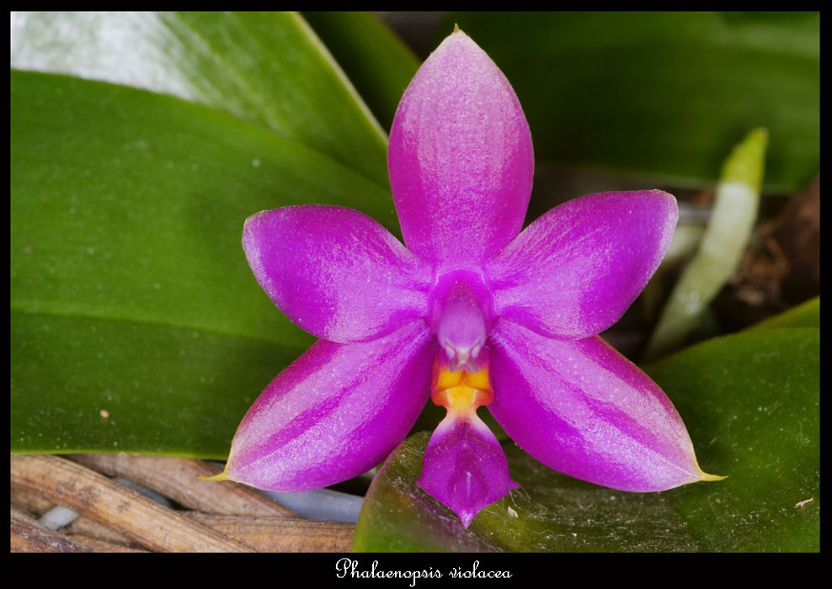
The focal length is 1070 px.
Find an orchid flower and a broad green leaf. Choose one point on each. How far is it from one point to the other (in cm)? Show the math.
Orchid flower: at (461, 315), depth ≈ 10.9 cm
Broad green leaf: at (710, 517), depth ≈ 11.7 cm
Difference across the image ≈ 3.5 cm
Depth difference = 11.7 − 10.9 = 0.8 cm
Total distance = √(difference across the image² + depth difference²) = √(3.5² + 0.8²) = 3.6 cm
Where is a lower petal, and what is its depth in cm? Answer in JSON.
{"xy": [589, 412], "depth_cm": 11.4}
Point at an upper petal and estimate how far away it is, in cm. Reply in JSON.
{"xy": [460, 157], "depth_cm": 11.1}
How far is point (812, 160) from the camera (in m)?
0.16
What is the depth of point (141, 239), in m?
0.13
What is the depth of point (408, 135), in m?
0.11
